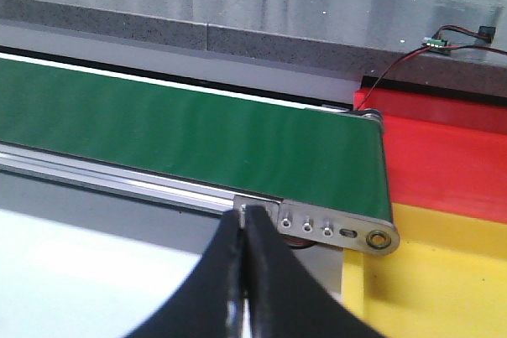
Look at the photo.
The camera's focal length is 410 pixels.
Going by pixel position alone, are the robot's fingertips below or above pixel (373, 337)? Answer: Above.
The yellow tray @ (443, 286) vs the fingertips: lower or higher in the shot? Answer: Lower.
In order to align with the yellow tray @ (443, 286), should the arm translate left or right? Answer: Right.
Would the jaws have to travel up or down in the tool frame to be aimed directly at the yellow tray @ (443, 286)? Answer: Down.
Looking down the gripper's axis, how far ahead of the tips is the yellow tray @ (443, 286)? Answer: 0.16 m.
